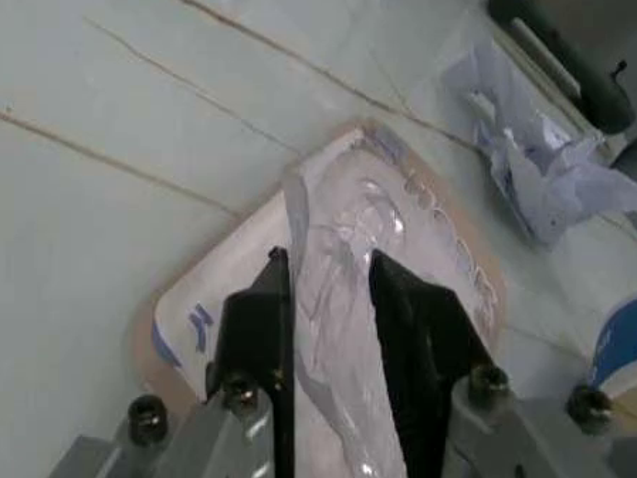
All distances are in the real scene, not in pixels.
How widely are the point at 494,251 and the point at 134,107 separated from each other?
0.693ft

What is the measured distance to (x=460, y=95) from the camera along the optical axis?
376 mm

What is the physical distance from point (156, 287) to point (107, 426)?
0.124 ft

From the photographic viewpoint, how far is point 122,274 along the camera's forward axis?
135mm

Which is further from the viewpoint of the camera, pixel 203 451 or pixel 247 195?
pixel 247 195

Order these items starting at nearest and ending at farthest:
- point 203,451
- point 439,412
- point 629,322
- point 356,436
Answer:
1. point 203,451
2. point 439,412
3. point 356,436
4. point 629,322

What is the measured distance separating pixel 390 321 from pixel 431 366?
2.7 centimetres

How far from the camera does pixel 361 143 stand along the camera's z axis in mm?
239

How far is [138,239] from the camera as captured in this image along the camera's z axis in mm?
144

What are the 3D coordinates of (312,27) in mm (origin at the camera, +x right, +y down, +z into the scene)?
(-4, -96, 288)

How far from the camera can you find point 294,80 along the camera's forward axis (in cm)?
24.6

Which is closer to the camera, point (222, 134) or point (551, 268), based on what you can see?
point (222, 134)

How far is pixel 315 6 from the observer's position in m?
0.302

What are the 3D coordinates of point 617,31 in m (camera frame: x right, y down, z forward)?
(0.873, -0.452, 1.447)

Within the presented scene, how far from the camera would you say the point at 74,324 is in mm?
119

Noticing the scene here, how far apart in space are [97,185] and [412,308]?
0.335 ft

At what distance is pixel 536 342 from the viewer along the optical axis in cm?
26.2

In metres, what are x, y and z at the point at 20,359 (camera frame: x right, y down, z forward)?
(-0.074, 0.022, 0.108)

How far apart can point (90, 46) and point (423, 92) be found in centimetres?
23.2

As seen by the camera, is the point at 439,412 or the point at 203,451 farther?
the point at 439,412

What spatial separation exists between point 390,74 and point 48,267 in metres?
0.249

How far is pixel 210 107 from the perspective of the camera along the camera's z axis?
0.644ft

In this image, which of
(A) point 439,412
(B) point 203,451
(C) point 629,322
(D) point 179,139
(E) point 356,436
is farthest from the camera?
(C) point 629,322
